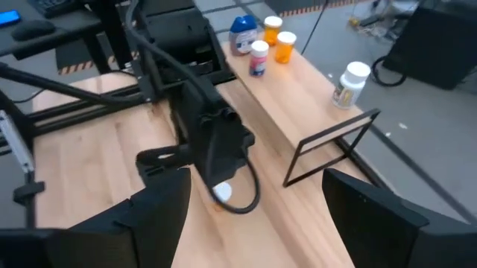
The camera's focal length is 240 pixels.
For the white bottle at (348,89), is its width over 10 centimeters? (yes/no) No.
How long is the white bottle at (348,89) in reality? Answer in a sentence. It's 10.1 centimeters long.
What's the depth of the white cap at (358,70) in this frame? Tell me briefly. Looks like 48.3 centimeters.
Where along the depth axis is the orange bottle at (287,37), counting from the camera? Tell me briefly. 62.7 centimeters from the camera.
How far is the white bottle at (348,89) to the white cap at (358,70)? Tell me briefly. Roughly 4.2 centimeters in a straight line.
